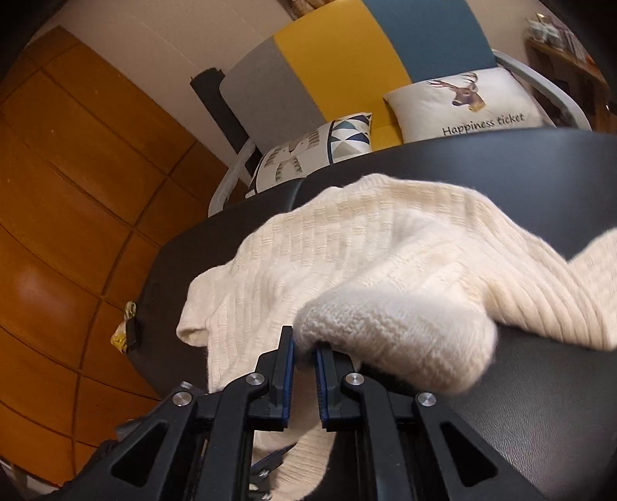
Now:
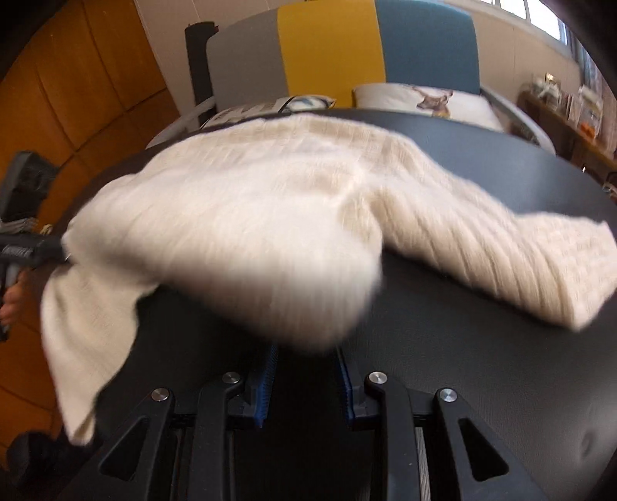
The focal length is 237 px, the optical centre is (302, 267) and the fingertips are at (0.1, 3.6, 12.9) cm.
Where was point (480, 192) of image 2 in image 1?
[548, 249]
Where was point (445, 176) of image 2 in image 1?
[520, 234]
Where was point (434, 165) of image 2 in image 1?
[509, 222]
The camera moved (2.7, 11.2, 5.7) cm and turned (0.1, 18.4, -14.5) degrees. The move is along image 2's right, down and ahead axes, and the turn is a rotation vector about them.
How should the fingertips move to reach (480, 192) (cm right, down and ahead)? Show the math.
Same point in image 1: (548, 249)
Lens distortion: too large to triangulate
Depth by eye ≈ 16.4 cm
Right of the camera ≈ 16.3 cm
Down from the camera ≈ -6.9 cm
Offset = (right, down, depth) − fingertips = (16.3, -6.9, 16.4) − (0.1, 3.6, 12.9) = (16.2, -10.5, 3.5) cm
Would closing now pinch that exact spot? no
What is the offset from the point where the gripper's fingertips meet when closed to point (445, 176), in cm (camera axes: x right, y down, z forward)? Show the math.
Same point in image 1: (520, 234)
Lens distortion: too large to triangulate
Depth by eye ≈ 18.2 cm
Right of the camera ≈ 13.5 cm
Down from the camera ≈ -8.6 cm
Offset = (right, down, depth) − fingertips = (13.5, -8.6, 18.2) − (0.1, 3.6, 12.9) = (13.4, -12.2, 5.3) cm
Would closing now pinch that exact spot? no
